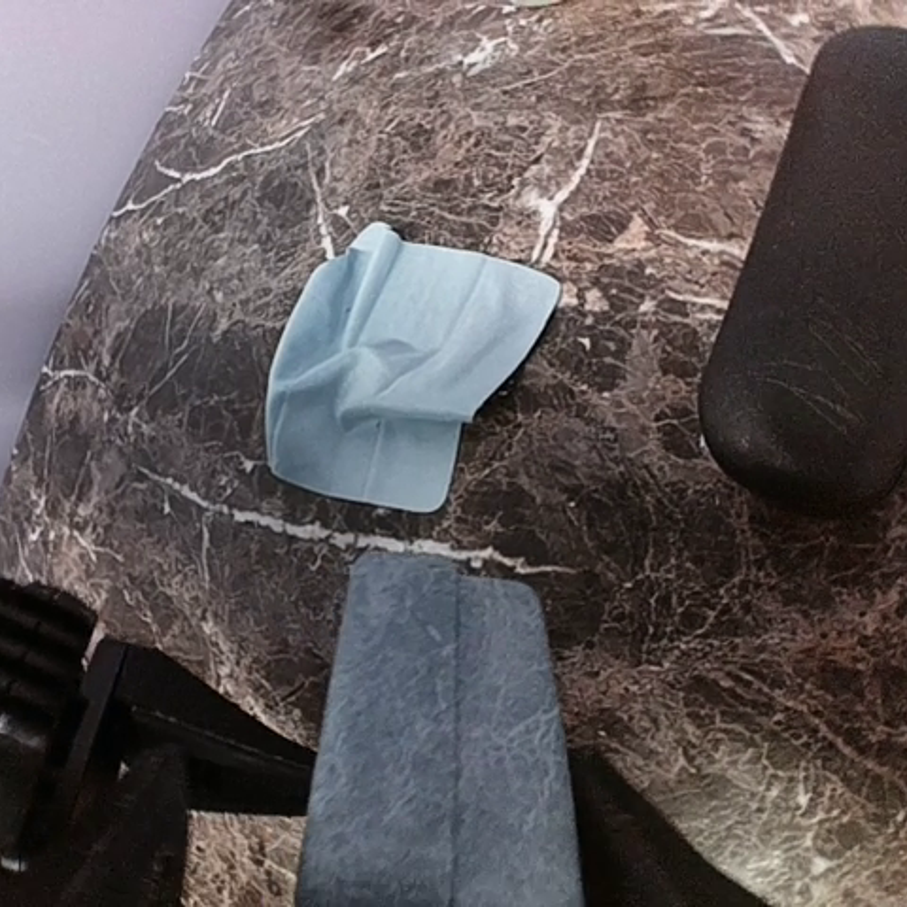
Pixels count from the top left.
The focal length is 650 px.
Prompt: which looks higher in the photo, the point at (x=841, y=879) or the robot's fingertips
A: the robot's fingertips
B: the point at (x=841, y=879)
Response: A

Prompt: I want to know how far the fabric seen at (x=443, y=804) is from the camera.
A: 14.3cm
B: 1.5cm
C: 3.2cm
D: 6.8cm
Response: D

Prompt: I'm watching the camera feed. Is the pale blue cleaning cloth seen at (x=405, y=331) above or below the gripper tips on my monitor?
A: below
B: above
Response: B

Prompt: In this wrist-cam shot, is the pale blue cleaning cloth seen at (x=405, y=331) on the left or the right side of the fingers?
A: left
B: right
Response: B

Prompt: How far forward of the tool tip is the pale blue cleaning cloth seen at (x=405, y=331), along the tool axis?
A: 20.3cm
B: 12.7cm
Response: A

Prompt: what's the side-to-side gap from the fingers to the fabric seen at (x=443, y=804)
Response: 0.8cm right

